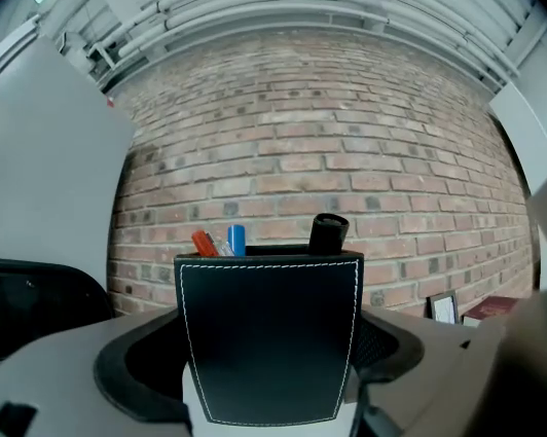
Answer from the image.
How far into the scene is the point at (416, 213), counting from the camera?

approx. 34.7 centimetres

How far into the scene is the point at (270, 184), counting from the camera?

approx. 40.3 centimetres

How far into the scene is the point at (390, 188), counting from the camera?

approx. 37.1 centimetres

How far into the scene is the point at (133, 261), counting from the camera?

approx. 39.9 centimetres

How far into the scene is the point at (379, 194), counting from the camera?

approx. 36.9 centimetres

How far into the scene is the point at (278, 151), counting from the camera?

approx. 42.6 centimetres

